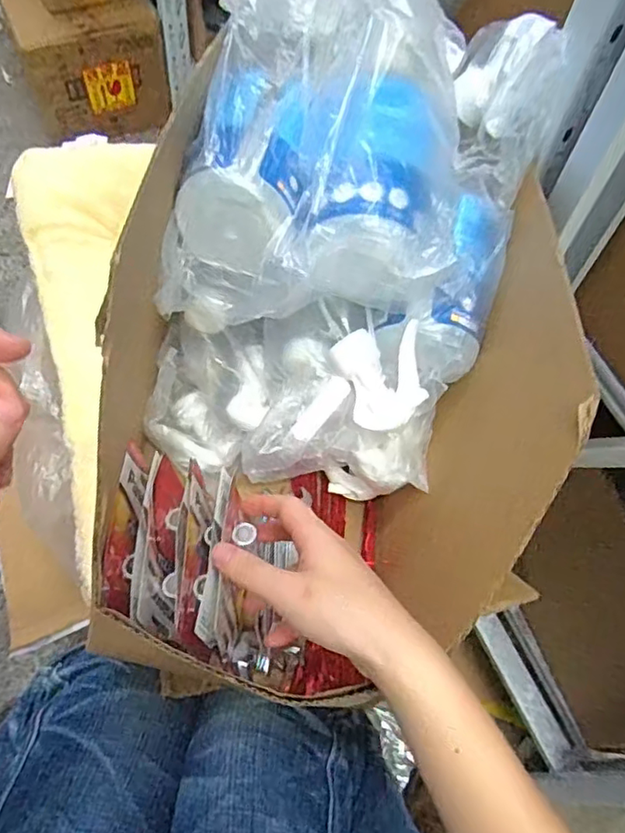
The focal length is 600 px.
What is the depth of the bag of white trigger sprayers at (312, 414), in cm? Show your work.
Edges: (158, 364), (433, 418)
True size ~ 20.4 cm
Size in pixels = sqrt((433 - 158)**2 + (418 - 364)**2) = 280 px
Depth = focal length * true size / size in pixels = 600 * 20.4 / 280 = 43.7 cm
